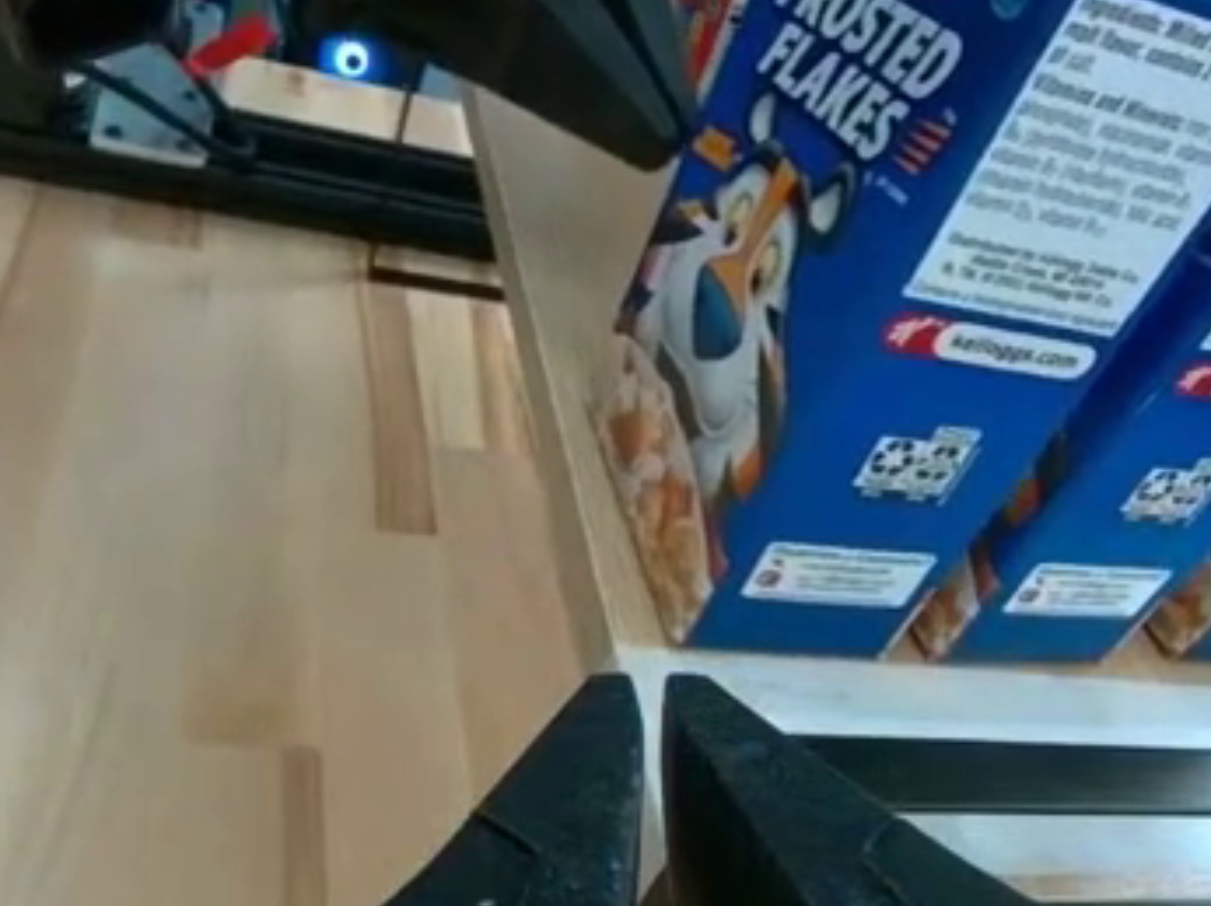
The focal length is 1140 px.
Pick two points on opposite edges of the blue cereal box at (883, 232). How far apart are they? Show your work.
Real size ≈ 7.9 cm
Endpoints: (705, 100), (1087, 383)
Size in pixels = √((1087 - 705)² + (383 - 100)²) = 475 px
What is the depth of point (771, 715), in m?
0.19
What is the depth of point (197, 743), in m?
0.32
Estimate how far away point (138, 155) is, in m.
0.51
